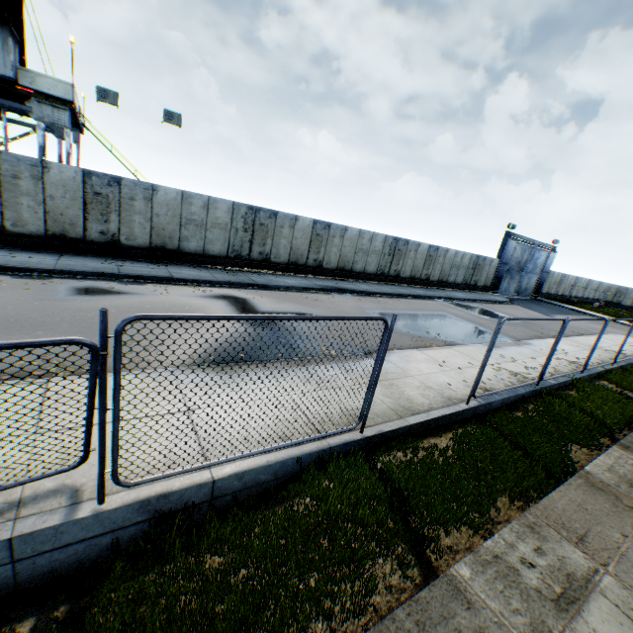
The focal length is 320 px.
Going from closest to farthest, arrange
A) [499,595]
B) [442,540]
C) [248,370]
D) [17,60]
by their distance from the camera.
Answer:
1. [499,595]
2. [442,540]
3. [248,370]
4. [17,60]

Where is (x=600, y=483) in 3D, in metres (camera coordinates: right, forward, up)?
(5.03, 5.60, -2.95)

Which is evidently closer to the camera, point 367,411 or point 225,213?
point 367,411

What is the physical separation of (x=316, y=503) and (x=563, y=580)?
2975mm

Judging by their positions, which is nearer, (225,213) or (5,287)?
(5,287)

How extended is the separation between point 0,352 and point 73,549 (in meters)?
4.67

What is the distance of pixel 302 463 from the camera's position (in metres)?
4.81

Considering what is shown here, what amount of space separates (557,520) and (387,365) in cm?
470

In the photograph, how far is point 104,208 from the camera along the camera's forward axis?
13328 millimetres

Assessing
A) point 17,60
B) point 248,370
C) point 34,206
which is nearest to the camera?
point 248,370

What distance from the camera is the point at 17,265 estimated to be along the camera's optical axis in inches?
407

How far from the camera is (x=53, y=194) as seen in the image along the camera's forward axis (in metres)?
12.3

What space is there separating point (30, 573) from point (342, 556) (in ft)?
10.4

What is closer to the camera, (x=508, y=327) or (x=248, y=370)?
(x=248, y=370)

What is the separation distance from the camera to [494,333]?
6914 mm

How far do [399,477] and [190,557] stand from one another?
2.93 m

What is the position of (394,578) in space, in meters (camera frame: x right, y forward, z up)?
(0.86, 3.49, -2.88)

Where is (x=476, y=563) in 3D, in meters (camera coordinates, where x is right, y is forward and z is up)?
(1.85, 3.66, -2.85)

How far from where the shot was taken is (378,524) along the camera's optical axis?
12.4ft

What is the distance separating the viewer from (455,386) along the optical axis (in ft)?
27.3

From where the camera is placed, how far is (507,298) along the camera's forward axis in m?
33.0

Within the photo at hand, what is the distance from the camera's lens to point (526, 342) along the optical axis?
14.7 metres

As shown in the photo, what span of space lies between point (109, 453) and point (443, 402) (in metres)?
6.48
